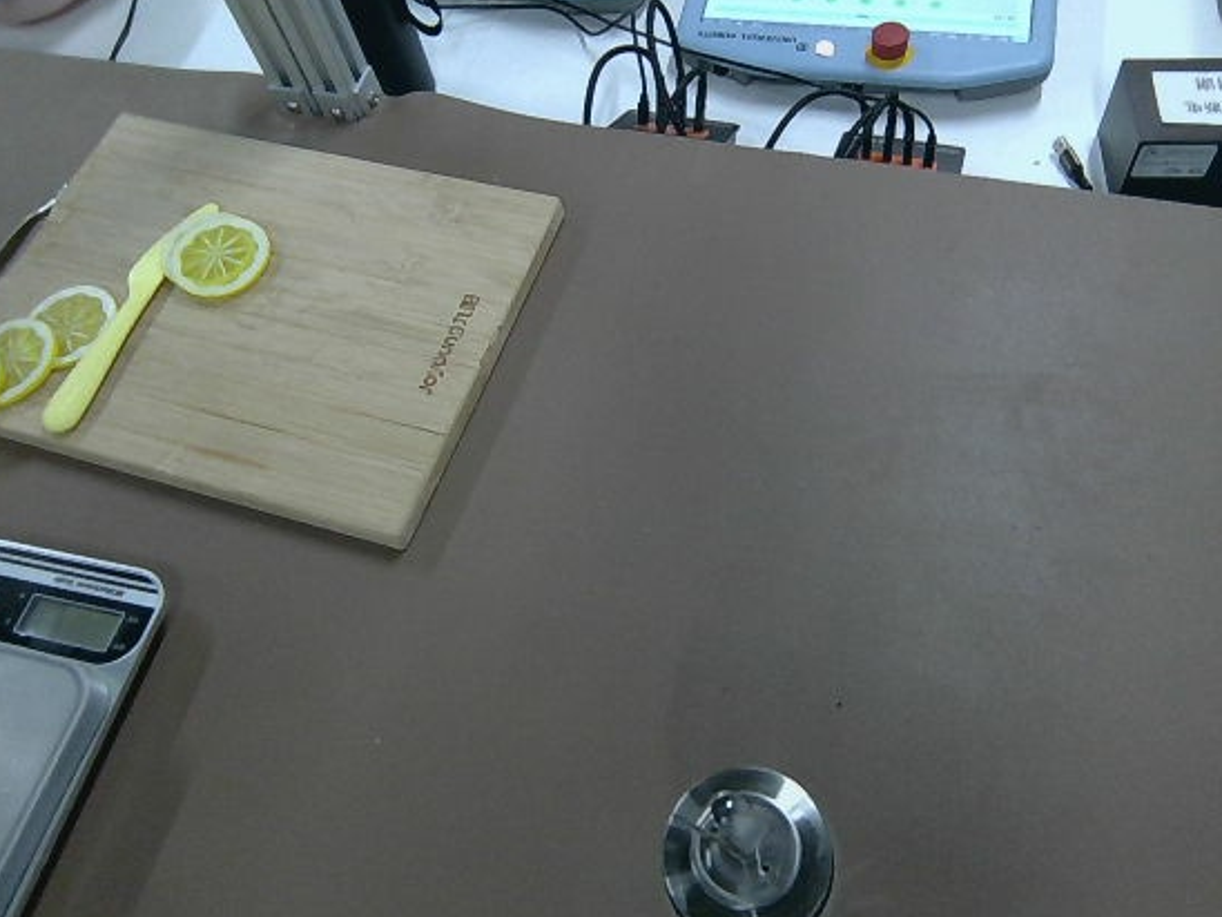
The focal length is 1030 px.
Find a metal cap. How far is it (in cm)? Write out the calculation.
Position in the image: (748, 851)
Edge pixels: (665, 861), (832, 861)
Size in pixels = 832 − 665 = 167 px
Real size ≈ 5.0 cm
Distance from the camera = focal length × real size / size in pixels = 1030 × 5.0 / 167 = 30.8 cm
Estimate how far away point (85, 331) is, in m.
0.612
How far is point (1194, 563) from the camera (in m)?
0.510
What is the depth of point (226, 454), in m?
0.567
